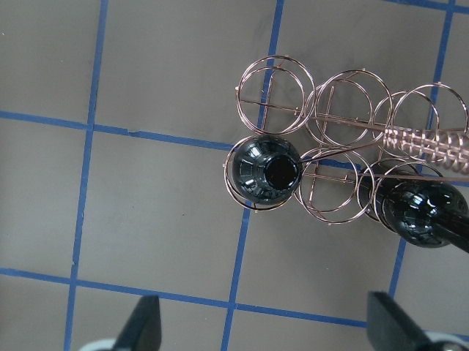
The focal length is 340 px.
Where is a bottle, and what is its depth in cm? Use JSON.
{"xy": [267, 168], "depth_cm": 24.2}
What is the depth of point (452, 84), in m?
0.483
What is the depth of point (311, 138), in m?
0.492
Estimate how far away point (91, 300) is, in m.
0.522
